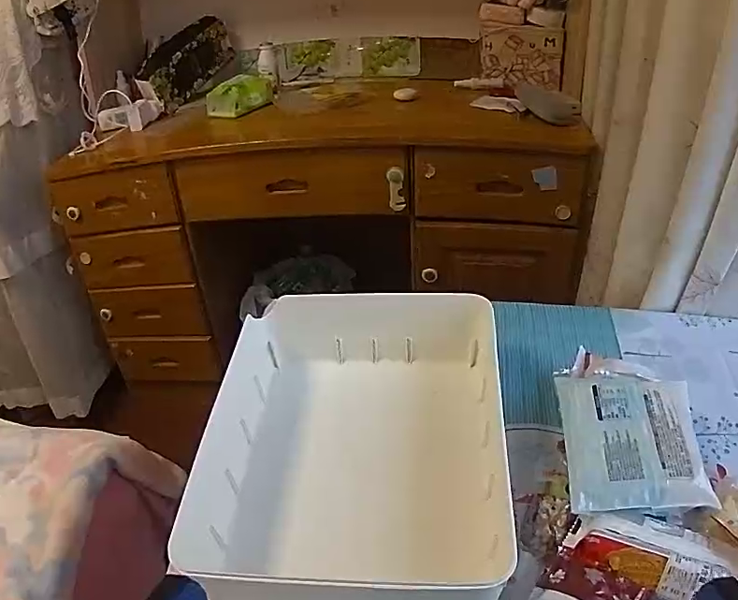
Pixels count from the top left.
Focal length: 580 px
- Which of the spot at pixel (223, 118) or the spot at pixel (691, 241) is the shorter distance from the camera?
- The spot at pixel (691, 241).
- how far away is the spot at pixel (336, 314) from the camera in this shot
Write numbers in words.
- Twenty-five inches.
- How far off is the spot at pixel (284, 371) from whoever took this picture? Write numbers in words.
- Twenty-five inches.
- If I'm looking through this camera, how far away is the spot at pixel (459, 1)? Write numbers in words.
- Fifty-three inches.
- How far into the scene is the spot at pixel (257, 369), counting from the camera? Write numbers in words.
- Twenty-three inches.
- For the log: distance between the spot at pixel (336, 314) and the spot at pixel (223, 118)? Write numbers in words.
- Thirty-two inches.
